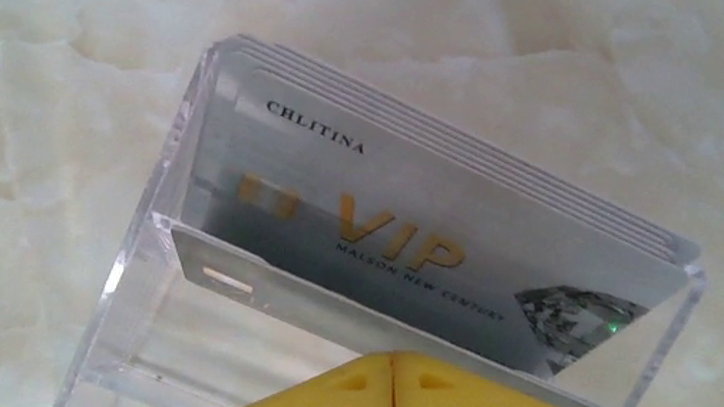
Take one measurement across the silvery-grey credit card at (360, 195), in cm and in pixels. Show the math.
Actual size ≈ 8.9 cm
Endpoints: (205, 120), (627, 324)
Apparent size = √((627 - 205)² + (324 - 120)²) = 469 px
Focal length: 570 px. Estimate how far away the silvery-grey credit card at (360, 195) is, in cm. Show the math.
Depth = focal length × actual size / apparent size = 570 × 8.9 / 469 = 10.8 cm
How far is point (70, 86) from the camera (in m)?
0.152
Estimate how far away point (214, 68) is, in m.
0.092
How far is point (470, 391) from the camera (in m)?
0.075
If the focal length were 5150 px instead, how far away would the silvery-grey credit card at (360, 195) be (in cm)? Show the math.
Depth = focal length × actual size / apparent size = 5150 × 8.9 / 469 = 97.7 cm
